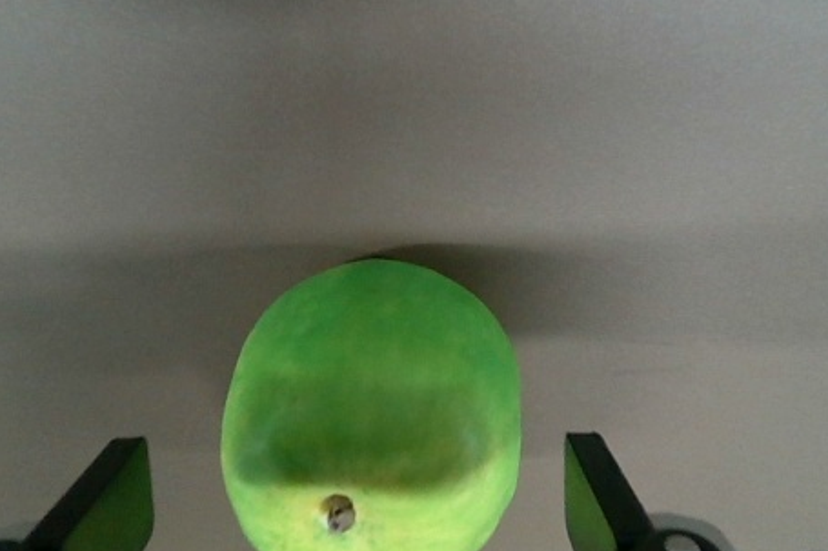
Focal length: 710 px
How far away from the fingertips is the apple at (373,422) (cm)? 1.4 cm
